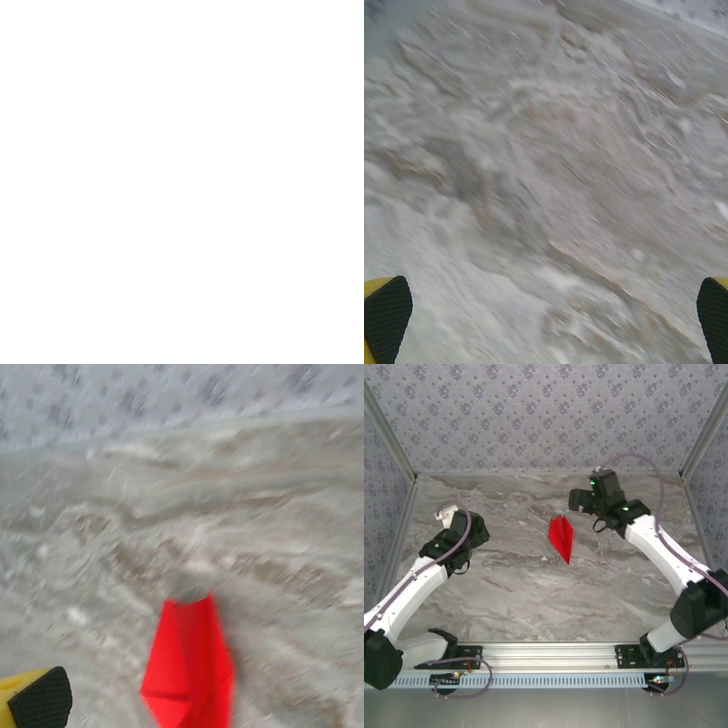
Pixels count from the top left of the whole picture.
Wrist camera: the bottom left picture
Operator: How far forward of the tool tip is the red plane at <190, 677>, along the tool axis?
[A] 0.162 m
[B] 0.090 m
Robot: A
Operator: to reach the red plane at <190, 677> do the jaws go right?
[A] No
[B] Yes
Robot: A
